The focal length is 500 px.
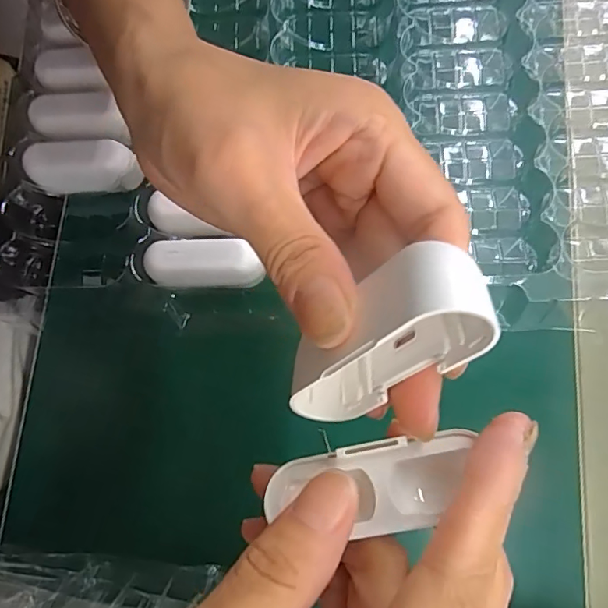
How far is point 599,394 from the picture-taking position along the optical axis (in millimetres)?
265

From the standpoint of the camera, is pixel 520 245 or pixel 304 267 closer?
pixel 304 267

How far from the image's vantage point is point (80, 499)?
0.366m

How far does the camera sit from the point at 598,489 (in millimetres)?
263

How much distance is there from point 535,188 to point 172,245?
20.8 centimetres

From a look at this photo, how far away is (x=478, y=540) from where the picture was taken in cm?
11.2

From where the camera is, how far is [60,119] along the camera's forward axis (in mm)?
288

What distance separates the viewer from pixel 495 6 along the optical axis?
31.3 cm

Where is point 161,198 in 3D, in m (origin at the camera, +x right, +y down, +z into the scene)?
(-0.077, -0.057, 0.270)

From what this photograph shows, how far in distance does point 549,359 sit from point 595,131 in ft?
0.453

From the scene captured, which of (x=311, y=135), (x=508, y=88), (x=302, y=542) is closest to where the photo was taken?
(x=302, y=542)

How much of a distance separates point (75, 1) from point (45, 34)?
0.111m

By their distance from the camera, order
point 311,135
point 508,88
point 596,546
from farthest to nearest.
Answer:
point 508,88, point 596,546, point 311,135

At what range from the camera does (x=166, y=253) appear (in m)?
0.263

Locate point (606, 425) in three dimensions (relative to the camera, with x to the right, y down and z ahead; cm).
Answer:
(16.1, 6.4, 26.3)

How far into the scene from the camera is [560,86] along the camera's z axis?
300 millimetres

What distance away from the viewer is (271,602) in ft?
0.372

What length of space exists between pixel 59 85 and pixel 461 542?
1.043 ft

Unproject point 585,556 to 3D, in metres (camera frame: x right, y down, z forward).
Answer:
(0.147, 0.132, 0.259)

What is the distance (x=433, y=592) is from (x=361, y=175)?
0.111 meters

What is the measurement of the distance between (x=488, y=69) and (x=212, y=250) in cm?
20.4

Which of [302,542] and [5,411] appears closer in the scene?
[302,542]

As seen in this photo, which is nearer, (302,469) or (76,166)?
(302,469)
